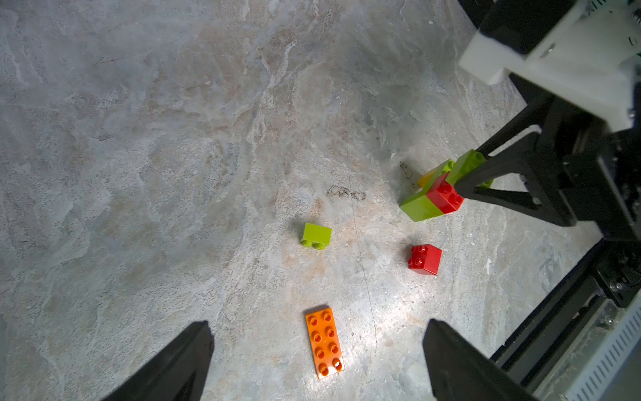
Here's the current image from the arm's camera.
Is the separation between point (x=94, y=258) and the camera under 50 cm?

yes

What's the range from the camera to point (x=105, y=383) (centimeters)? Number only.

22.1

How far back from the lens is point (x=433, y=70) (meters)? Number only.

0.388

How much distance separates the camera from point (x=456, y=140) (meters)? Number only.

0.364

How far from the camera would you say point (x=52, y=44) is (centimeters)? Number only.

28.1

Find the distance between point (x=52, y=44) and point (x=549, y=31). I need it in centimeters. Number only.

49.3

